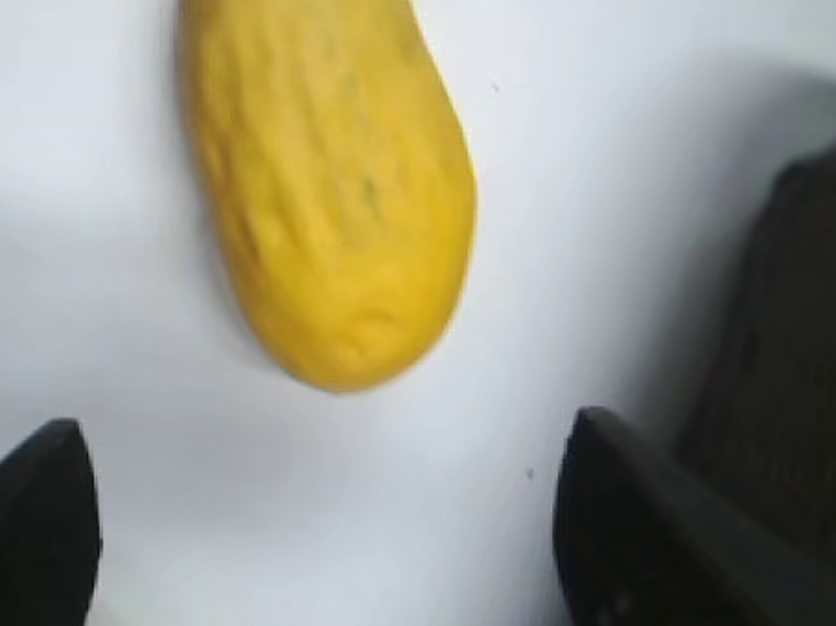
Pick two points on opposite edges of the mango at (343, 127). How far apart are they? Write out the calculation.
Actual span: about 5.6 cm
Edge pixels: (197, 171), (448, 96)
Span in pixels = sqrt((448 - 197)^2 + (171 - 96)^2) = 262 px
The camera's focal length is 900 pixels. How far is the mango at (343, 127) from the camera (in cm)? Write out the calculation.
Depth = focal length * actual span / span in pixels = 900 * 5.6 / 262 = 19.2 cm
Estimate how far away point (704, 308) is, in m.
0.258
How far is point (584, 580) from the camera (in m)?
0.114
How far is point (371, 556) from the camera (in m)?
0.253
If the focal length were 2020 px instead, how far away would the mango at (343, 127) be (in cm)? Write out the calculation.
Depth = focal length * actual span / span in pixels = 2020 * 5.6 / 262 = 43.2 cm
